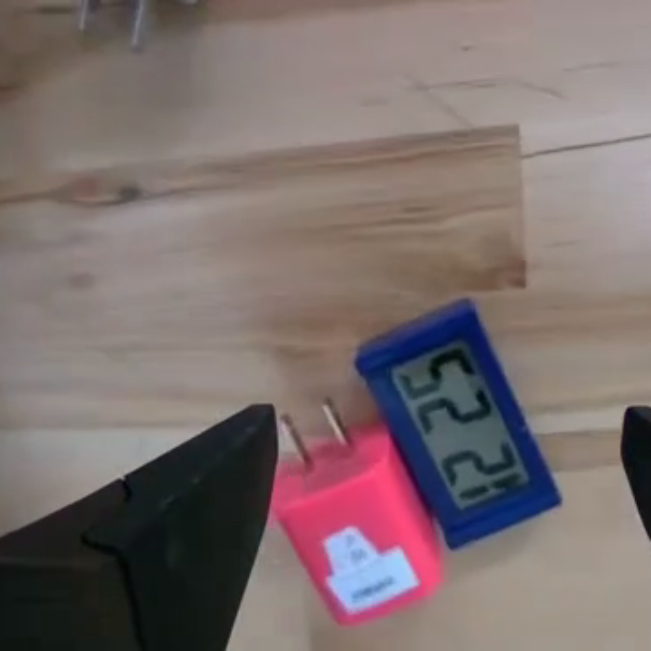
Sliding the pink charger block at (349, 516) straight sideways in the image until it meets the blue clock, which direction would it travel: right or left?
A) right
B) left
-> A) right
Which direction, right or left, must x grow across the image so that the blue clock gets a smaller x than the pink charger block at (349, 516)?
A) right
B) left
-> B) left
